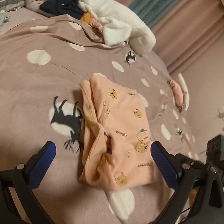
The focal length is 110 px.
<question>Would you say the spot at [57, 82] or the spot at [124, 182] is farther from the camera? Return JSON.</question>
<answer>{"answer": "spot at [57, 82]"}</answer>
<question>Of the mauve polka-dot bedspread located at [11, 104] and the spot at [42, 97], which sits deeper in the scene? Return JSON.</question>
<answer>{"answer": "spot at [42, 97]"}</answer>
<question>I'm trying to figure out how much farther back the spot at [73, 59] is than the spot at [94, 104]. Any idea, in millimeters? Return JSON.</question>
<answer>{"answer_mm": 95}</answer>
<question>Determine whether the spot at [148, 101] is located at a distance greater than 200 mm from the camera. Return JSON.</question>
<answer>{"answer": true}</answer>
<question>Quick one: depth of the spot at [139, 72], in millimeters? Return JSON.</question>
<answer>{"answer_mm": 629}</answer>
